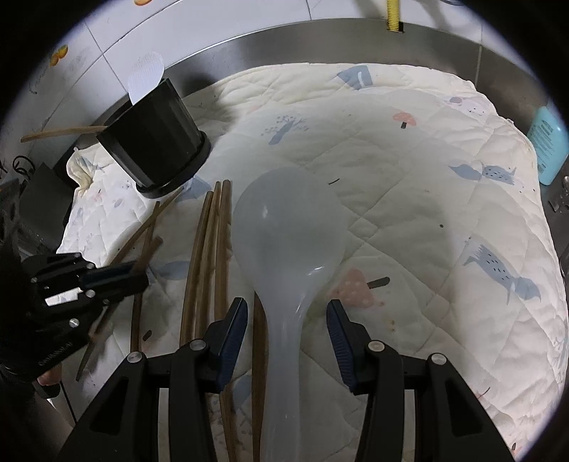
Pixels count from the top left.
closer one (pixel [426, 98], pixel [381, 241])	Pixel [381, 241].
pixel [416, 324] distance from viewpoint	10.7 centimetres.
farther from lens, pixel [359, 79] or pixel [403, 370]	Pixel [359, 79].
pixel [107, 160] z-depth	31.8 centimetres.
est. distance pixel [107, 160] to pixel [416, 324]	55.0 centimetres.
